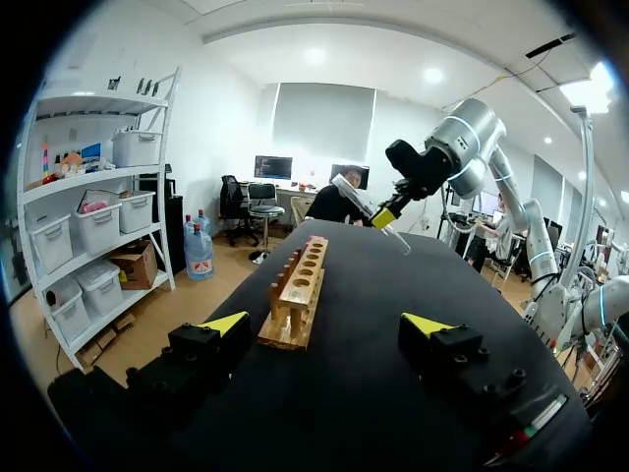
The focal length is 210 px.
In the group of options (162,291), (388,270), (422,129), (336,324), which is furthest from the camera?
(422,129)

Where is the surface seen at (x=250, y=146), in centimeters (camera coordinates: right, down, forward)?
(-116.5, -148.0, 287.1)

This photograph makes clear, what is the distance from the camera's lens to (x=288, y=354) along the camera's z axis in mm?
241

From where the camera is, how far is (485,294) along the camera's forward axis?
0.446 metres

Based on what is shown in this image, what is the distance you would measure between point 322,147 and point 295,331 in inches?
113.93

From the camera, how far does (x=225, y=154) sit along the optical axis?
239.2cm

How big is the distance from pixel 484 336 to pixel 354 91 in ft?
10.367

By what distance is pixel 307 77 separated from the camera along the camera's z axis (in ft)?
7.246

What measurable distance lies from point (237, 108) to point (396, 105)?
7.430ft

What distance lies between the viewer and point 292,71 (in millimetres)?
2032

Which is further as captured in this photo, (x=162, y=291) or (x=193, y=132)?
(x=193, y=132)

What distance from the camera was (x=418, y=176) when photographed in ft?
1.055

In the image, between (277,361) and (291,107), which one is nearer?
(277,361)

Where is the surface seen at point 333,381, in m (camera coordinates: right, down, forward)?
(0.011, 0.169, 0.207)

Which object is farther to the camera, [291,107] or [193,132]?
[291,107]

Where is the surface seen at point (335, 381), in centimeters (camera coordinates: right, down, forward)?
(1.4, 16.9, 20.8)

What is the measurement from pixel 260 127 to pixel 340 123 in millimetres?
1242

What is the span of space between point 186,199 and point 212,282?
3.446 ft

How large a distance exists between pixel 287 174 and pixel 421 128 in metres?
2.107

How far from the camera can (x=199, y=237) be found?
153.3cm

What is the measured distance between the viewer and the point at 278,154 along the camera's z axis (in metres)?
2.888

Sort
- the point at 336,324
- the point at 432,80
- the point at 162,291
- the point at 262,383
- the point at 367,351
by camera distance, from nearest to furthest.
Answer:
the point at 262,383, the point at 367,351, the point at 336,324, the point at 162,291, the point at 432,80

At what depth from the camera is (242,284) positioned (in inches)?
15.27
